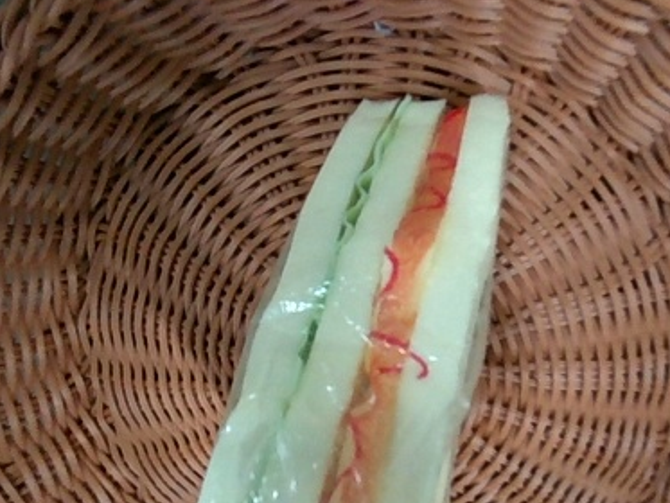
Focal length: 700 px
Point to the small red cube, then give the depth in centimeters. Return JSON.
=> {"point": null, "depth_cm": null}
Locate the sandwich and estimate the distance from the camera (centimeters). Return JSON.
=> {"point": [358, 405], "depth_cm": 14.8}
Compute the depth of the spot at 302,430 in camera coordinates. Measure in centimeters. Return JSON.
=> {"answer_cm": 14.7}
